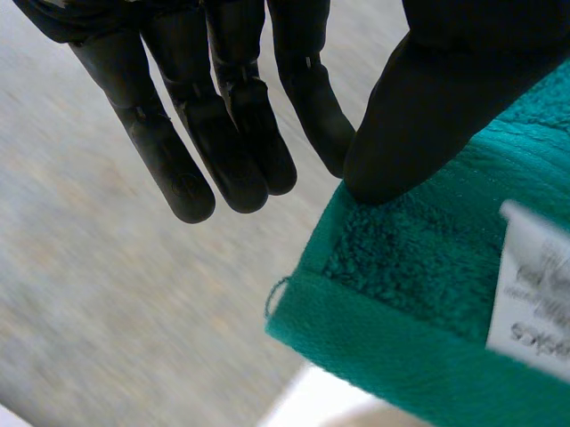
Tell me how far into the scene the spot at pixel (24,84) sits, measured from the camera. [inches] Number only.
19.2
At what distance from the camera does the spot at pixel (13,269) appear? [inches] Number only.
18.8
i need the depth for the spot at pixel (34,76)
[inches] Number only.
19.3
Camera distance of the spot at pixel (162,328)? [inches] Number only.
20.2
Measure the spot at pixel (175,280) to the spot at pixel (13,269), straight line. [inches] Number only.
8.5
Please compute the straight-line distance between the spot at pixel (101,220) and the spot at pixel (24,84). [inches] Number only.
8.5
